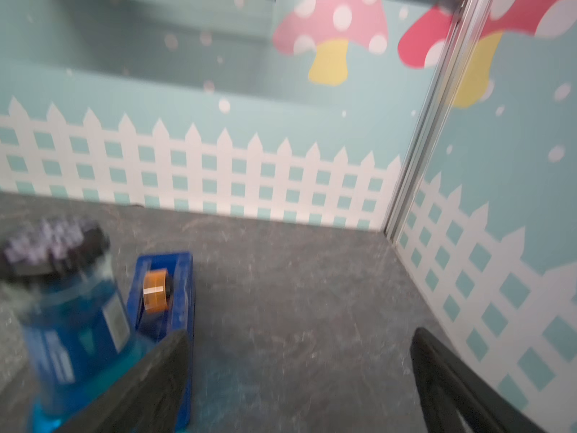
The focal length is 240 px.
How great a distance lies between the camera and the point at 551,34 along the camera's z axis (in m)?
0.265

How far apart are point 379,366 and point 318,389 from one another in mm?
82

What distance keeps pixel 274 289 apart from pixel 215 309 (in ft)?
0.280

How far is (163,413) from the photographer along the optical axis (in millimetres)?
85

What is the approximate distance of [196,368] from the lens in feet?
0.850

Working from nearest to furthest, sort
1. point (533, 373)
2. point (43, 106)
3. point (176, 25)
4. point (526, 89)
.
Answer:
1. point (533, 373)
2. point (526, 89)
3. point (176, 25)
4. point (43, 106)

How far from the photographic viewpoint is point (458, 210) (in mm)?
390

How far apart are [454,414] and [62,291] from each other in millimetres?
145

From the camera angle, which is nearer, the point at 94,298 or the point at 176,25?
the point at 94,298

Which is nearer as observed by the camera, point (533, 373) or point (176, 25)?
point (533, 373)

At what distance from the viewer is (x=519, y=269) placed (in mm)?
283

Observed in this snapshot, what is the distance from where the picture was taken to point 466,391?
0.211 ft

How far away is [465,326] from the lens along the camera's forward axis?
35.7 centimetres

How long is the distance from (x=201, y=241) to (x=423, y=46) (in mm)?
514

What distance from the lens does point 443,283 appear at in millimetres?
412

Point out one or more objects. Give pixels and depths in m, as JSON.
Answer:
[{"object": "solid blue tape dispenser", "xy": [184, 289], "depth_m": 0.265}, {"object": "bottle", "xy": [71, 322], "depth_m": 0.106}]

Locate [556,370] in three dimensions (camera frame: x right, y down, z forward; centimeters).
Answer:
(27.5, 14.7, 23.8)

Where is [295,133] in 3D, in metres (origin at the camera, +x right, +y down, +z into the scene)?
(0.016, -0.158, 0.486)
